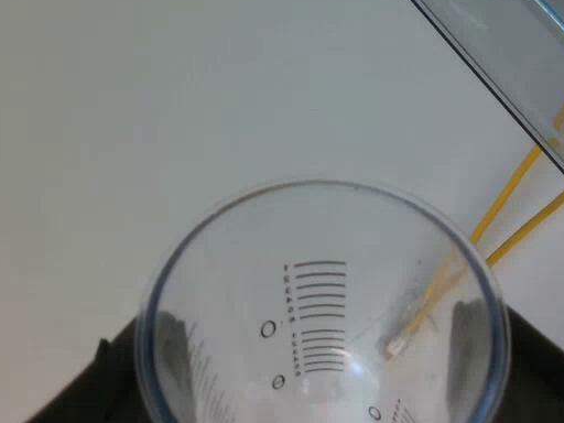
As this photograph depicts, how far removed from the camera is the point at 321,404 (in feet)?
0.511

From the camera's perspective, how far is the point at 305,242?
0.123 meters

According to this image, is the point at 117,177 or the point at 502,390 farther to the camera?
the point at 117,177

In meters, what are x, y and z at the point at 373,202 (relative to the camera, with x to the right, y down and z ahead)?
(0.016, -0.002, 0.117)

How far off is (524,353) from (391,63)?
0.893m

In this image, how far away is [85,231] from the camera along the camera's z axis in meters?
0.876

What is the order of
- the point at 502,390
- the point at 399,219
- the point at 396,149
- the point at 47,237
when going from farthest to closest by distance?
the point at 396,149, the point at 47,237, the point at 399,219, the point at 502,390

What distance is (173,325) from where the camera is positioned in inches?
4.34

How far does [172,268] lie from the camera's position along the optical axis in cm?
10.7

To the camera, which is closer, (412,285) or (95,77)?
(412,285)

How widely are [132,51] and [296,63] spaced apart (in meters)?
0.223

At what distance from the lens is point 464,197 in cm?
93.7

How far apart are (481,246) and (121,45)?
0.550 m

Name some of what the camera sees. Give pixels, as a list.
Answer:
- clear measuring glass (320, 262)

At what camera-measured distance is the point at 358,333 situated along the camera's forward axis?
0.140 m

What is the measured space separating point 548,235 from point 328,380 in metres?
0.822

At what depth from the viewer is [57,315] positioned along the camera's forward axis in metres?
0.866

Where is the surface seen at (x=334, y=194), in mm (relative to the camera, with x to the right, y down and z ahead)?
(9, -3, 117)
